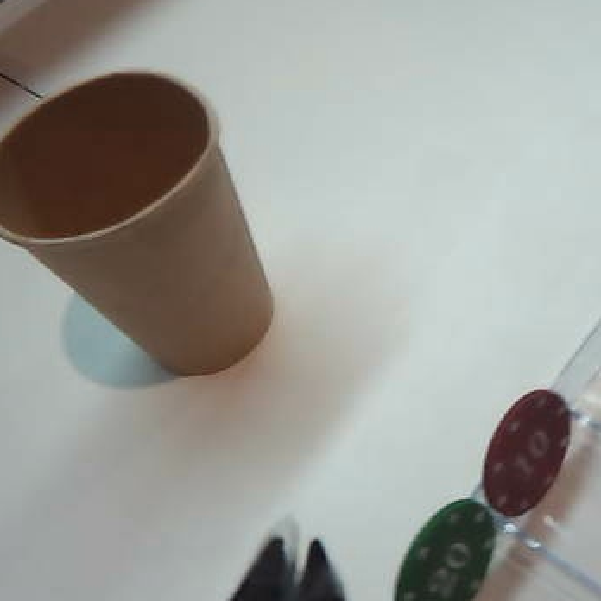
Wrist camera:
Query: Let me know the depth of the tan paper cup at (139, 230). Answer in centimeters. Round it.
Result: roughly 22 cm
